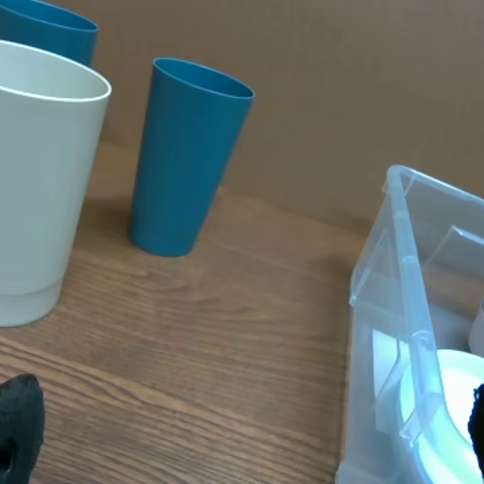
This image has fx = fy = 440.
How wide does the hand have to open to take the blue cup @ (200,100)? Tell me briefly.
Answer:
Around 0.075m across.
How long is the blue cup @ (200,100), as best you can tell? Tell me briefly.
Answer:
around 0.180m
